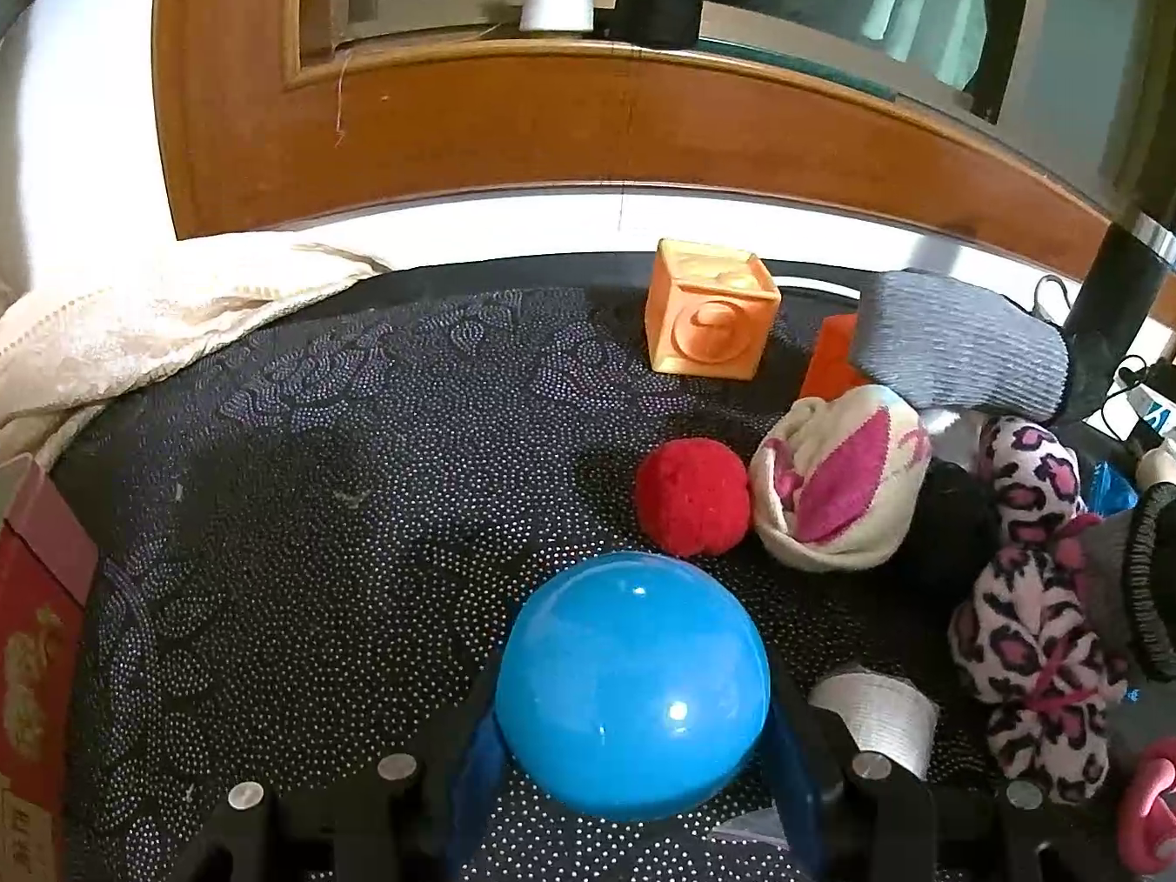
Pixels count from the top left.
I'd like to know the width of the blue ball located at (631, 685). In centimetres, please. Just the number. 4.5
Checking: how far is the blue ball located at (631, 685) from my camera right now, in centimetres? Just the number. 7.5
